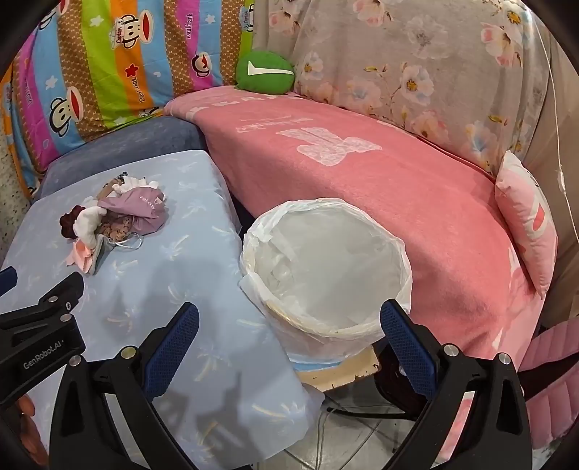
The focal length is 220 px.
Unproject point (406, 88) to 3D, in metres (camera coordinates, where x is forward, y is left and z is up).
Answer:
(0.670, -0.477, 0.643)

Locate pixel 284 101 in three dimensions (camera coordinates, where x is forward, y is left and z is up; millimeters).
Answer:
(892, 28, 657)

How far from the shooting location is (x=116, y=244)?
0.936 feet

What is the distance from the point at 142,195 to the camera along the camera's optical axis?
28.8 centimetres

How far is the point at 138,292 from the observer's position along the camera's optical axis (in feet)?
0.796

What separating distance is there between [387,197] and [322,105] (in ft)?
2.542

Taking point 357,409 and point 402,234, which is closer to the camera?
point 402,234

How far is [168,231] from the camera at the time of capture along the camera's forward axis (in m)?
0.322

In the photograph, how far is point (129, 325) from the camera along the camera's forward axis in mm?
209

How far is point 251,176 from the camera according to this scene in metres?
0.583

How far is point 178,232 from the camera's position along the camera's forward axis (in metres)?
0.324

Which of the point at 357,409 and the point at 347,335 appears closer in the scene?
the point at 347,335

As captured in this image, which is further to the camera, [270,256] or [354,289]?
[354,289]

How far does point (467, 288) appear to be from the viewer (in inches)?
10.88

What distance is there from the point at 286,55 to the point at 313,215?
3.978ft

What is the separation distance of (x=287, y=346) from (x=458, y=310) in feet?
0.949

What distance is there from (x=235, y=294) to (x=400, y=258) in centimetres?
24.8

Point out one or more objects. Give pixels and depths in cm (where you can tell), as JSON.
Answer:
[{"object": "floral cover", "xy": [416, 64]}, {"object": "pink pillow", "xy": [528, 221]}, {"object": "pink blanket", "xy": [380, 180], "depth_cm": 43.8}, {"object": "floor", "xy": [347, 427], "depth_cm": 66.6}]
